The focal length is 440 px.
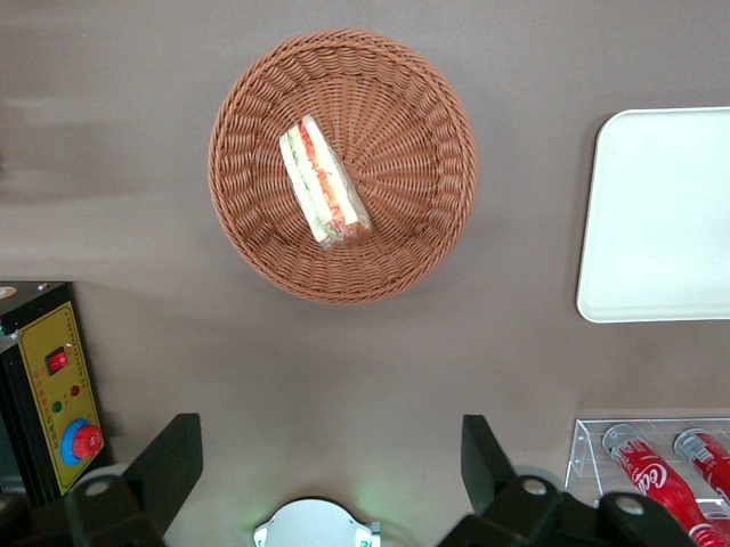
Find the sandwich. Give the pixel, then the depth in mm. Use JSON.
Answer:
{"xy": [325, 184], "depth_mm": 440}

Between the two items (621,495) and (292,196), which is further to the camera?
(292,196)

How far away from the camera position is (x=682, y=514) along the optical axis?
1.672 ft

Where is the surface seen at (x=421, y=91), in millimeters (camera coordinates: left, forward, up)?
(-57, 468, 199)

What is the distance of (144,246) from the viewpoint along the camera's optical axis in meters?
0.564

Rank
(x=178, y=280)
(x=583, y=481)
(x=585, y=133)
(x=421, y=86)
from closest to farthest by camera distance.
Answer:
1. (x=421, y=86)
2. (x=585, y=133)
3. (x=178, y=280)
4. (x=583, y=481)

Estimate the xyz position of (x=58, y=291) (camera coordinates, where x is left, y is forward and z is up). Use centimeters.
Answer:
(39.3, 55.8, -1.5)

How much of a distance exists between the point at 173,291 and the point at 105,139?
0.655 ft

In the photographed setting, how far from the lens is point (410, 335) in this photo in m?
0.602

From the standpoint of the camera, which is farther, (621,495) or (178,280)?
(178,280)

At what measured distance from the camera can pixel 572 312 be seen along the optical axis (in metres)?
0.590

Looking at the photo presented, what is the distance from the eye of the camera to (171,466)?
0.125 m

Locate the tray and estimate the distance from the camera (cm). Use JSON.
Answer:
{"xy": [662, 218], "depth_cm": 54.8}

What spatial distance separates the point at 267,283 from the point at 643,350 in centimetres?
52.2

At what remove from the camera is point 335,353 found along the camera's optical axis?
61.2cm

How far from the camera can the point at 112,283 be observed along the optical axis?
58.0cm

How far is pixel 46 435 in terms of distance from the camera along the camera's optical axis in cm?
52.9

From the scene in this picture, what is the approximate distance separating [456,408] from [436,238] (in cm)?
27.1

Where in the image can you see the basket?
[343,165]

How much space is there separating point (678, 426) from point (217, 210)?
2.309 ft
